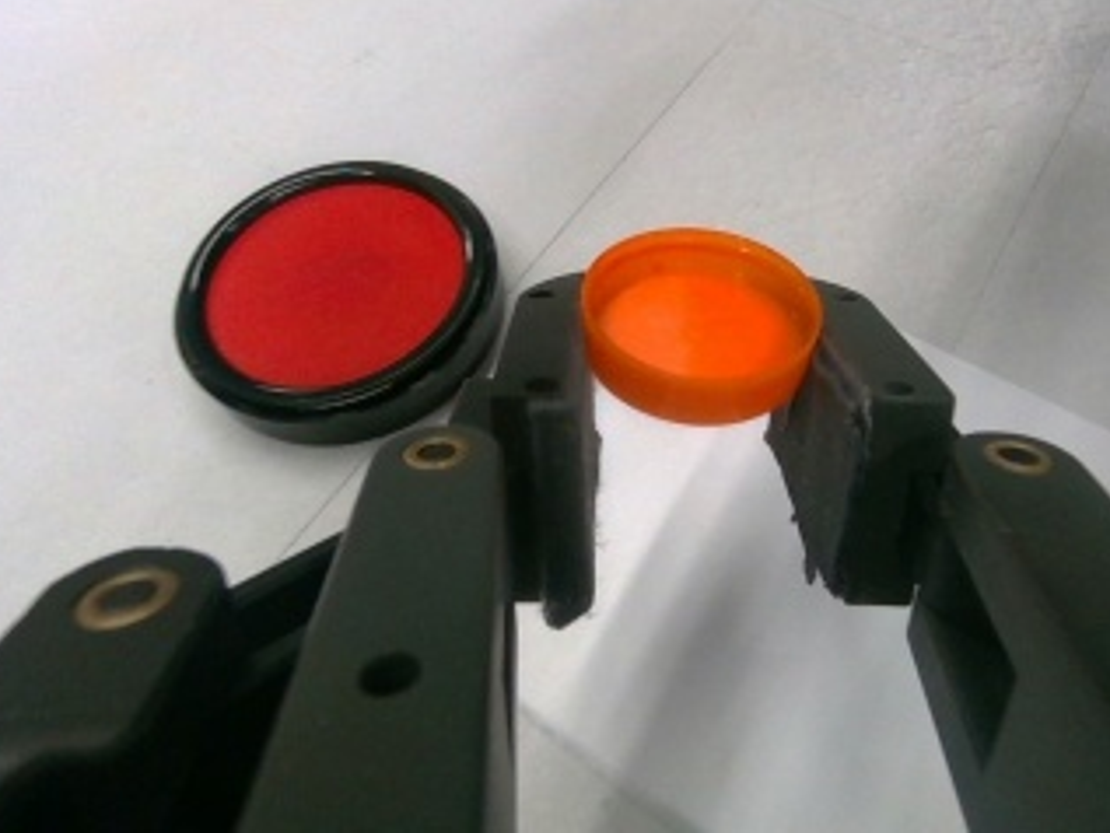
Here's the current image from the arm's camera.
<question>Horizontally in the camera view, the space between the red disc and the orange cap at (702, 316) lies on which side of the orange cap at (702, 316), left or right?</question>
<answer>Left</answer>
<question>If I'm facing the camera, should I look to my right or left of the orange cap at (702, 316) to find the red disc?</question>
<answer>Right</answer>
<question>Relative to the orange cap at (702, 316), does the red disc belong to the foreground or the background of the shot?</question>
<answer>The background</answer>
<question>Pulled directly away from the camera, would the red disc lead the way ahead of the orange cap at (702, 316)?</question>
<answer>Yes</answer>
